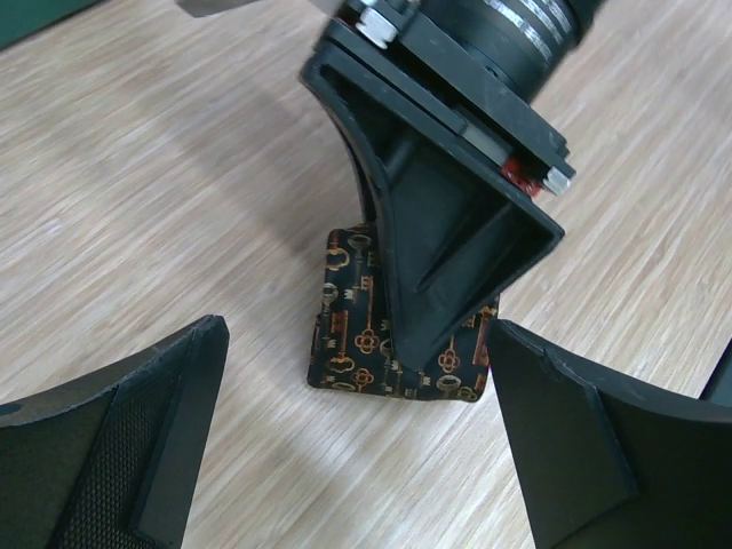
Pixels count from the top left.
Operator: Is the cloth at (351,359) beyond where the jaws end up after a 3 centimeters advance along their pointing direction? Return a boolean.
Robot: false
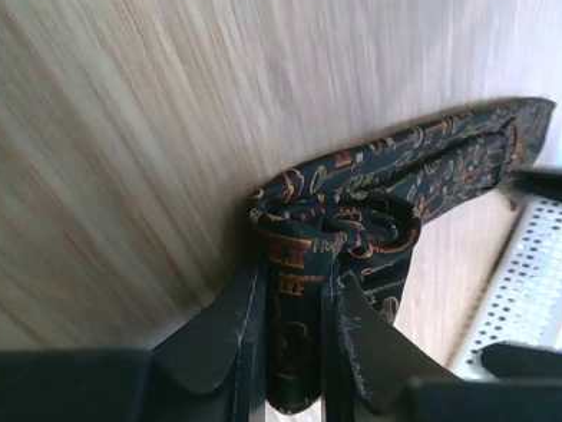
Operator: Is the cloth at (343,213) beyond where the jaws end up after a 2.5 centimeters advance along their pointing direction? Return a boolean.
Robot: false
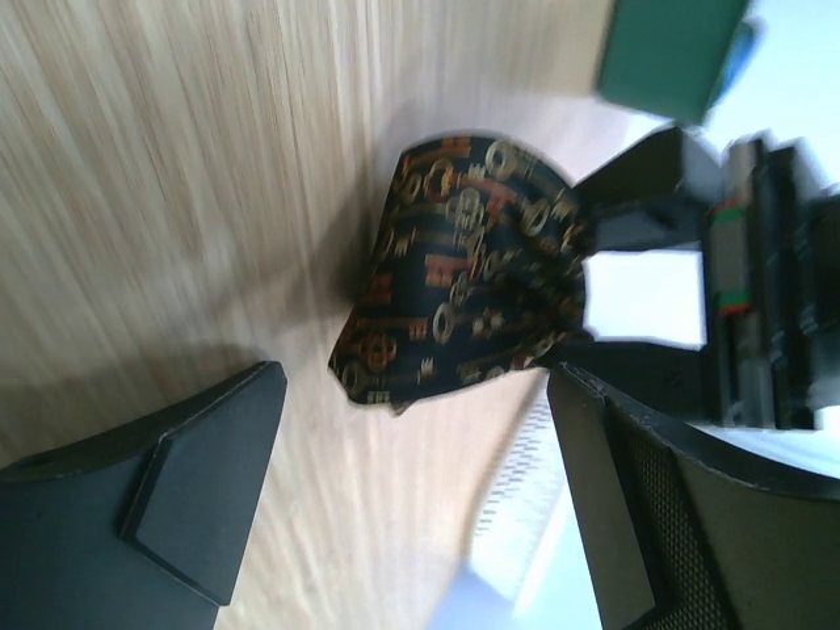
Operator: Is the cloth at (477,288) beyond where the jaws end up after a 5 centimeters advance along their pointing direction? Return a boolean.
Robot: false
